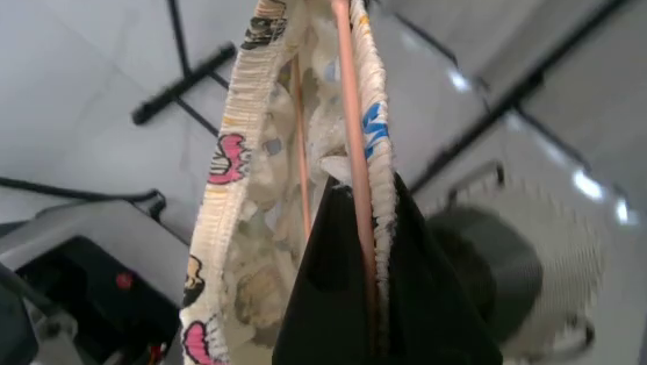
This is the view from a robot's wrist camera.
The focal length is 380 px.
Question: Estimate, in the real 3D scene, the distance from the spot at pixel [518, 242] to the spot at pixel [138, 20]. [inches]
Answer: Roughly 52 inches.

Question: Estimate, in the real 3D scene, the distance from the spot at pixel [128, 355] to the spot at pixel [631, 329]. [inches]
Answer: Roughly 60 inches.

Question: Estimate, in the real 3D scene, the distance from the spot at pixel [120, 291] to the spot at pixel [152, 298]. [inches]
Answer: Roughly 3 inches.

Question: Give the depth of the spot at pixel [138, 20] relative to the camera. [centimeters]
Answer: The spot at pixel [138, 20] sits about 123 centimeters away.

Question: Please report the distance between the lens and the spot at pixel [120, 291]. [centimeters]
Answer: Its depth is about 73 centimeters.

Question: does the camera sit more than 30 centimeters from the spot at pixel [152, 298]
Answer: yes

